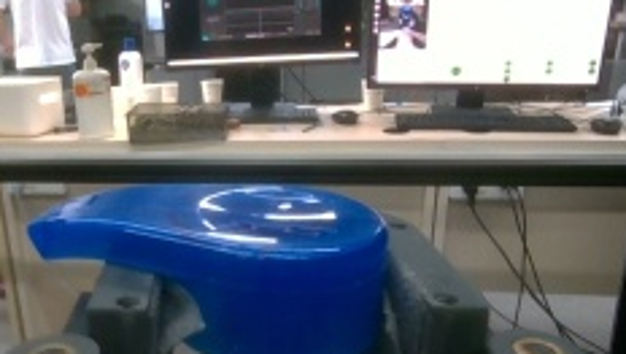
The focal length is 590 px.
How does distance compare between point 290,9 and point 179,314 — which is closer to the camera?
point 179,314

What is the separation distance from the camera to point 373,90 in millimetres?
1875

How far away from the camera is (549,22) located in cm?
172.5

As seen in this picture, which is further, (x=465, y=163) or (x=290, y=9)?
(x=290, y=9)

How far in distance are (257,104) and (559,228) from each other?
0.963 meters

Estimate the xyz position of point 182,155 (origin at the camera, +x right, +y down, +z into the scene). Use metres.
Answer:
(-0.271, -0.045, 1.191)

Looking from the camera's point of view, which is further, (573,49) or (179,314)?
(573,49)

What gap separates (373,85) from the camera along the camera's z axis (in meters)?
1.832

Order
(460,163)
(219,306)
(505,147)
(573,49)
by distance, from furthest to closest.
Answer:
1. (573,49)
2. (505,147)
3. (460,163)
4. (219,306)

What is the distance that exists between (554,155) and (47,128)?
123.9cm

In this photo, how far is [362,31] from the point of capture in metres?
1.861

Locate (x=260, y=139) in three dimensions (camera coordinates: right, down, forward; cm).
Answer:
(-13.9, -9.7, 152.0)

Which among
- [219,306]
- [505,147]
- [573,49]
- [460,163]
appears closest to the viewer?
[219,306]

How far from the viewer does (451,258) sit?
1591 millimetres

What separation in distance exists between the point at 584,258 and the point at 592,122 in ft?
1.122

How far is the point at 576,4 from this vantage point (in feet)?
5.599

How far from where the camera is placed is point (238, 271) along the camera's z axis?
81 mm

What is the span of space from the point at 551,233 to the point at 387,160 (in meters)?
0.698

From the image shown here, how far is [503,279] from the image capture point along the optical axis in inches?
63.25

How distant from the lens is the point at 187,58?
184.7 centimetres

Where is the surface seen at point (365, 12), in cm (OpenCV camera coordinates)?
(14.6, -48.9, 183.9)

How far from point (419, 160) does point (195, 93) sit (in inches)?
43.47

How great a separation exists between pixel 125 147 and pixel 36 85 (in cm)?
39.2
